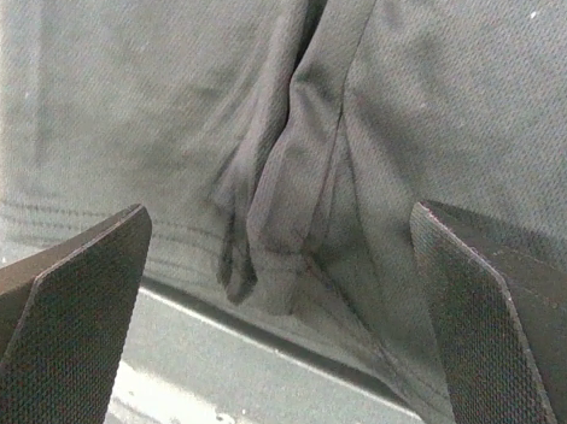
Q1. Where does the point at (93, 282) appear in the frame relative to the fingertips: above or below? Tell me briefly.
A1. In the frame, the point at (93, 282) is below the fingertips.

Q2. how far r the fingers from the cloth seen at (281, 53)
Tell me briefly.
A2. Distance is 5.1 centimetres.

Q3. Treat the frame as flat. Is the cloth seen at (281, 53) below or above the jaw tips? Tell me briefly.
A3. In the frame, the cloth seen at (281, 53) is above the jaw tips.

